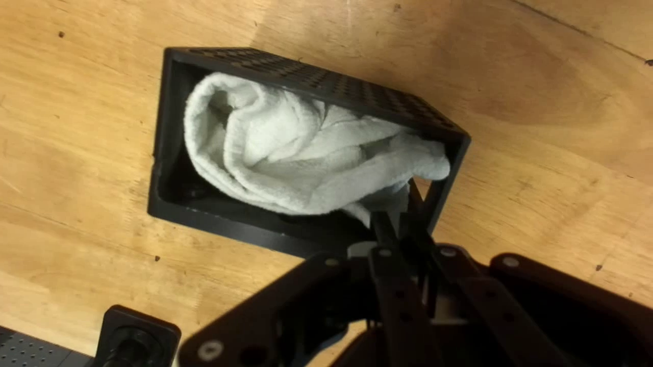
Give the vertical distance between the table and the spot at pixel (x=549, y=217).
0 millimeters
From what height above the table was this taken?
291 millimeters
